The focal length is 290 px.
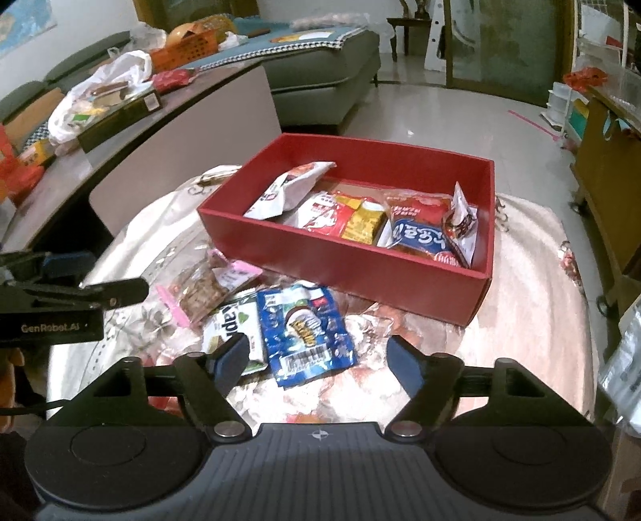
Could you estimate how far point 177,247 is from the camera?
14.55 inches

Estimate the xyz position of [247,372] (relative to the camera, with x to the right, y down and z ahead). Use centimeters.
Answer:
(-5.9, 8.3, 23.1)

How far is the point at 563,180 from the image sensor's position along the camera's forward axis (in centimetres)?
75.3

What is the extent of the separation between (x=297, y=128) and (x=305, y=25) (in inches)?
19.44

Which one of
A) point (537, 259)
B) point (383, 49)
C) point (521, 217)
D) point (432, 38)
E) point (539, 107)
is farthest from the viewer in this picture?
point (383, 49)

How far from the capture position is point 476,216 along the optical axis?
1.002ft

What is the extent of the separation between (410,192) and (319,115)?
69.3 centimetres

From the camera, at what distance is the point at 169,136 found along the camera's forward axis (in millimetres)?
462

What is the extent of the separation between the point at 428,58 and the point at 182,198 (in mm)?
2142

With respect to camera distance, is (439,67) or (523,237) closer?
(523,237)

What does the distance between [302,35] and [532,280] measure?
92.7 cm

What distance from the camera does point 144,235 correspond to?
40.0cm

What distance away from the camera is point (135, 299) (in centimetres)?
18.1

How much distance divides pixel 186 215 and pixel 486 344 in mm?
417

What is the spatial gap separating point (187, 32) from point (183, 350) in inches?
48.29

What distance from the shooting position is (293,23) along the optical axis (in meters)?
0.945

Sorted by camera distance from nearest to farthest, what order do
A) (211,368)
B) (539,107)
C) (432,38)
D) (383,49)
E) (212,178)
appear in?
(211,368), (212,178), (539,107), (432,38), (383,49)

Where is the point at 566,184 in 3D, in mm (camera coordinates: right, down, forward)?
(860, -303, 740)

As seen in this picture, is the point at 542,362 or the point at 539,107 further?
the point at 539,107

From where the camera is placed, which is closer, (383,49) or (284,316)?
(284,316)

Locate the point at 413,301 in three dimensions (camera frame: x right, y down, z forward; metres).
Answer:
(0.080, 0.025, 0.245)

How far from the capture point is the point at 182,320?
255mm

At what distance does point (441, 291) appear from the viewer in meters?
0.220
